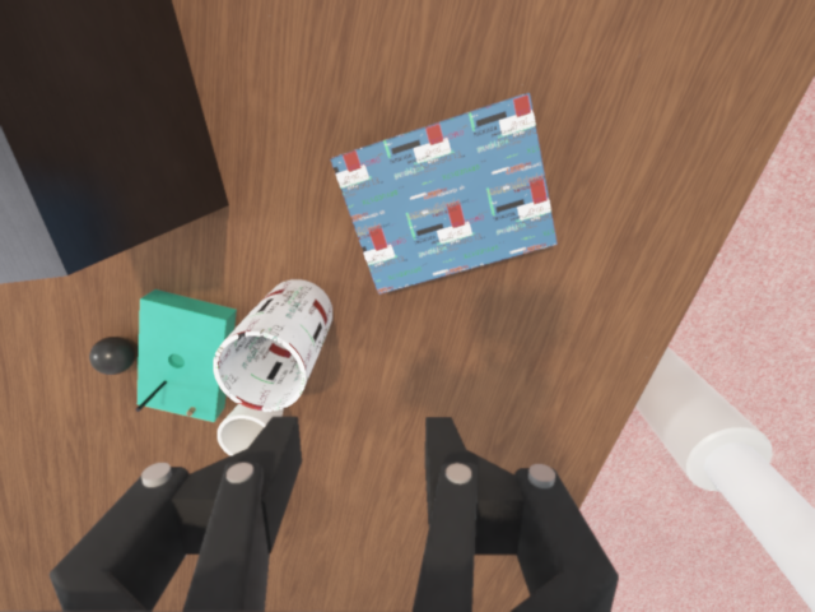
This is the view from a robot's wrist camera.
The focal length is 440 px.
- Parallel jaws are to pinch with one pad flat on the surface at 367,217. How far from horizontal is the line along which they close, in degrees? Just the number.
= 90
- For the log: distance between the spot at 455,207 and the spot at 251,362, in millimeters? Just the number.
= 222
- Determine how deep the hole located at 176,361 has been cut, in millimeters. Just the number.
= 7
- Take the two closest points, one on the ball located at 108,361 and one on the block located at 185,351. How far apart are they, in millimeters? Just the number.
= 10
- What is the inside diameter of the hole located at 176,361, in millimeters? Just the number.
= 17
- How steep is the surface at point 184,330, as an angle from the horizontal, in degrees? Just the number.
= 0
